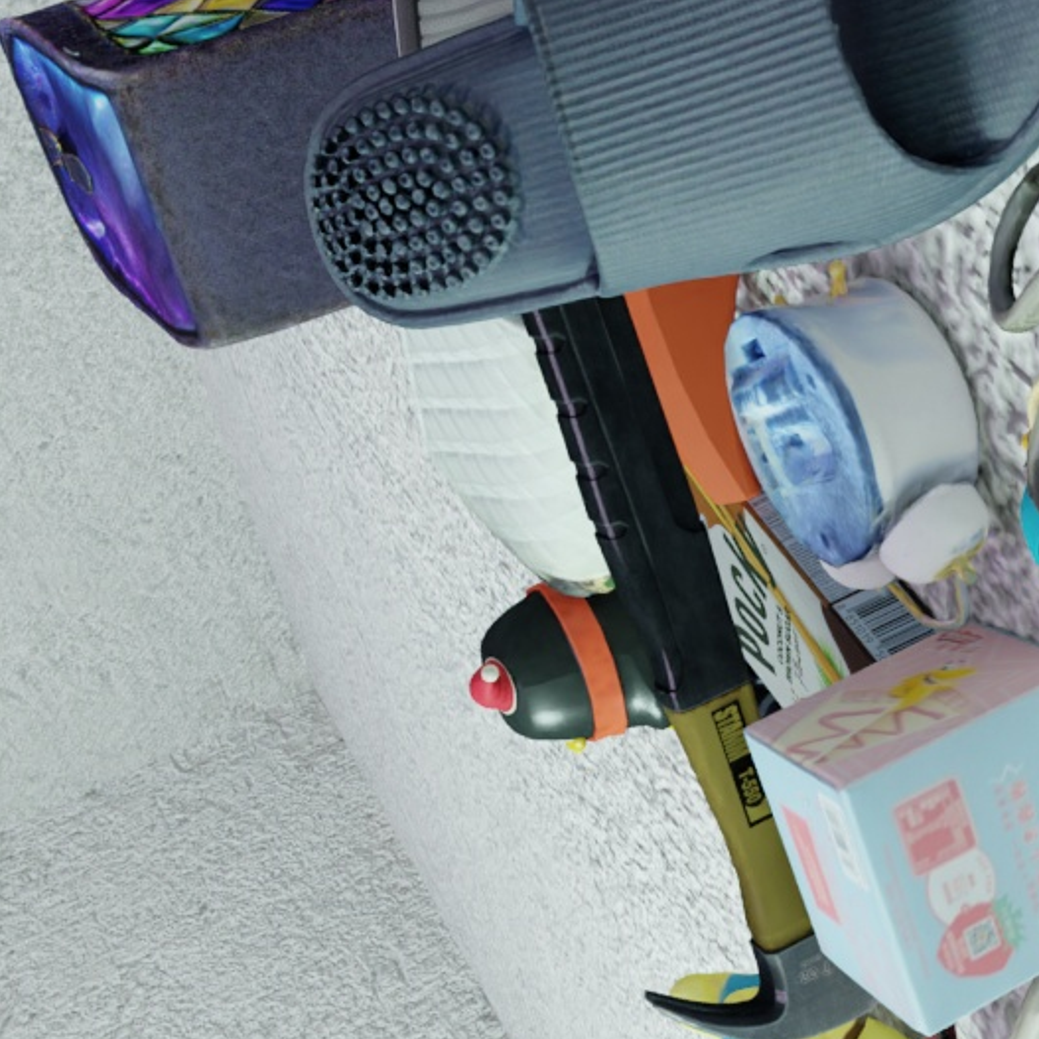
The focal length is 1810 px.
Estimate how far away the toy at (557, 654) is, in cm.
98.1
